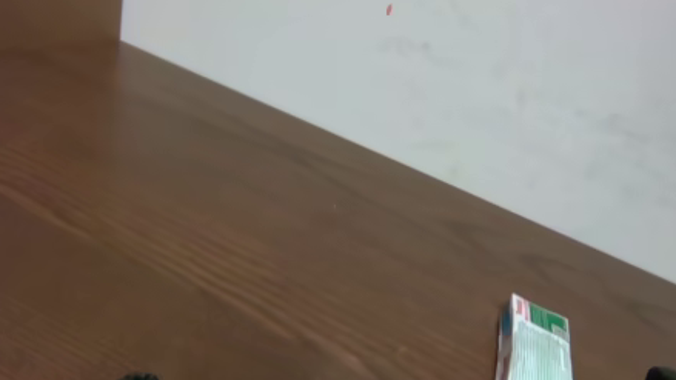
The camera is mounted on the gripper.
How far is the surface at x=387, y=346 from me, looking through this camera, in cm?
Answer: 34.7 centimetres, roughly.
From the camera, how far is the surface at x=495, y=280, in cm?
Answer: About 45.8 centimetres from the camera.
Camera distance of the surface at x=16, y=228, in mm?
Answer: Maybe 362 millimetres.
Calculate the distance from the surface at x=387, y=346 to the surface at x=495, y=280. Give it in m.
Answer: Approximately 0.161 metres.
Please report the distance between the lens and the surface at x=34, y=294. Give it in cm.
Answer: The surface at x=34, y=294 sits about 31.5 centimetres away.
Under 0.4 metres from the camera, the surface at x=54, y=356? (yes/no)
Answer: Yes
